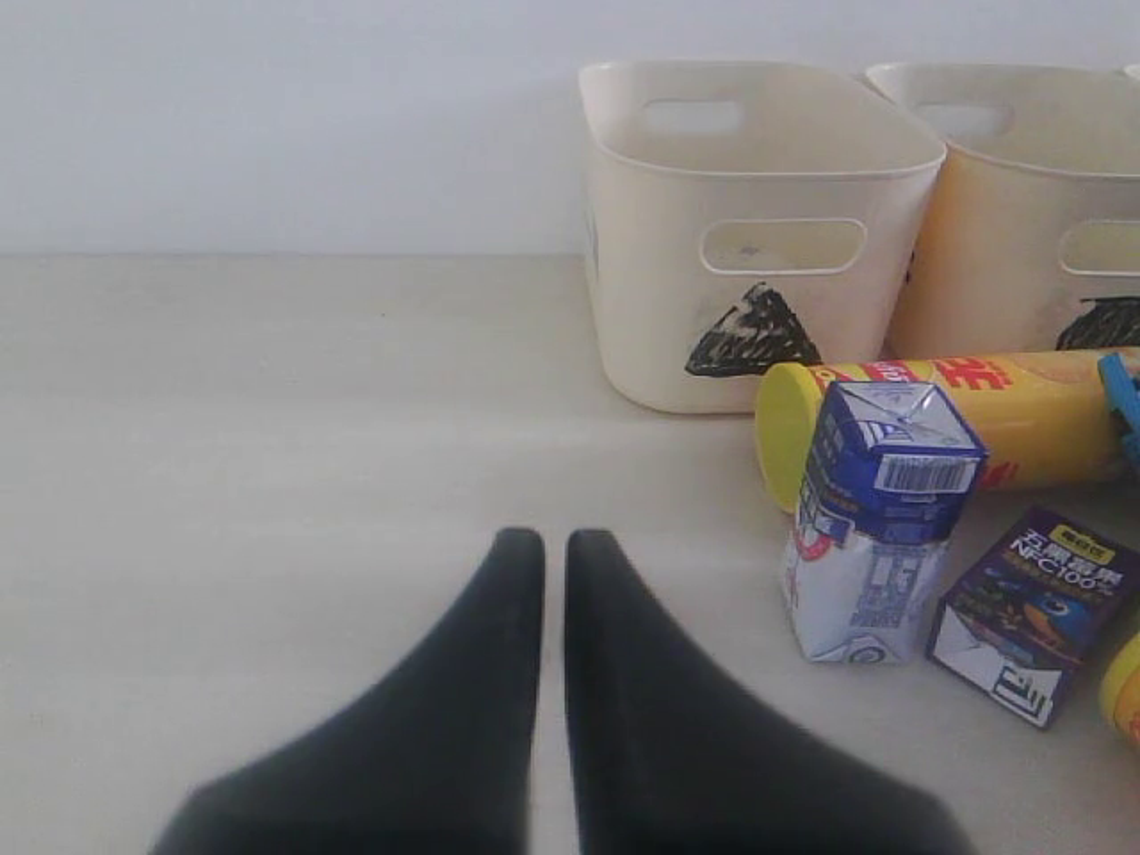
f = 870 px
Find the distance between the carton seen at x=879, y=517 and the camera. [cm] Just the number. 30.8
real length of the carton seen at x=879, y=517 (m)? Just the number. 0.115
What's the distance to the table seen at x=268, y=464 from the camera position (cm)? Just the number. 46.3
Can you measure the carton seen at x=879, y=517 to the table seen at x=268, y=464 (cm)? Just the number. 30.8
